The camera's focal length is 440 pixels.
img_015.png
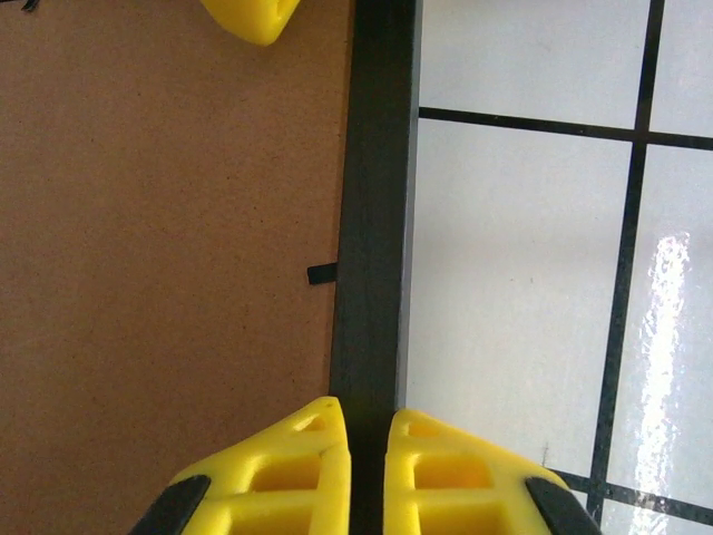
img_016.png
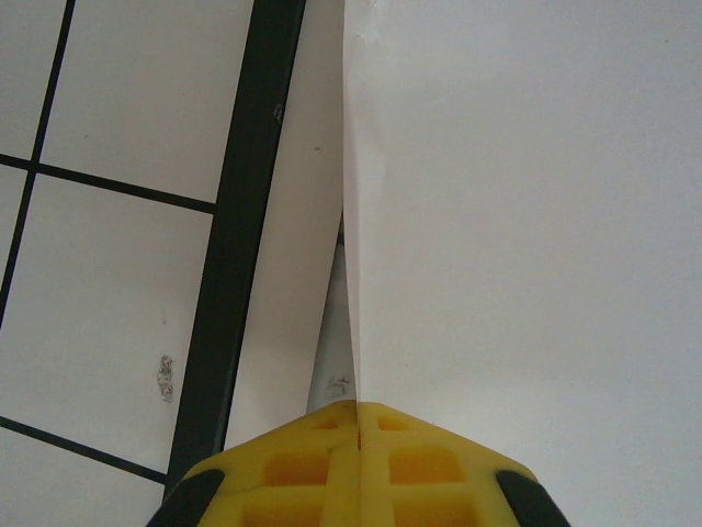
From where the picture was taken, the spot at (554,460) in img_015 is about 117 mm away.
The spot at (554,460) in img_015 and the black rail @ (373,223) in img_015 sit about 80 mm from each other.
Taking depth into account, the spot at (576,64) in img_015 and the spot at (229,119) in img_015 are 107 mm apart.
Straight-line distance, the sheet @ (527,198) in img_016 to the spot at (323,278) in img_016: 71 mm.
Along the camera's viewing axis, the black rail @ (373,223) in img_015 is 106 mm out.
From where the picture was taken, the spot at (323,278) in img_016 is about 148 mm away.
